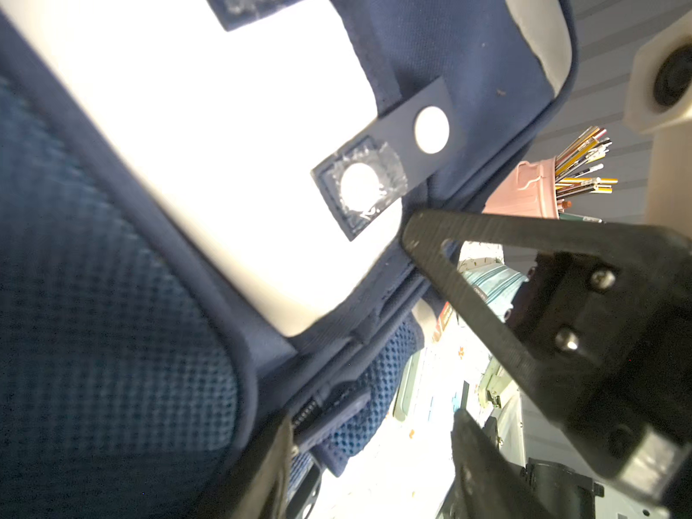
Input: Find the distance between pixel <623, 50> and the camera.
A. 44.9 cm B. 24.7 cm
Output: A.
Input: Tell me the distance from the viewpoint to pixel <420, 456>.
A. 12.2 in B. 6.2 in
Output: A.
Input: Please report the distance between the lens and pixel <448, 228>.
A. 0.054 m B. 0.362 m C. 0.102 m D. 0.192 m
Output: C.
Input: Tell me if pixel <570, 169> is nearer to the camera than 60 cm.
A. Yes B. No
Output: A.
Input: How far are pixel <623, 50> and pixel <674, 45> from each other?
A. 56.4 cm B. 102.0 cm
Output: A.
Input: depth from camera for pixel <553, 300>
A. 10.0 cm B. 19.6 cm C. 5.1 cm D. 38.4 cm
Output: A.
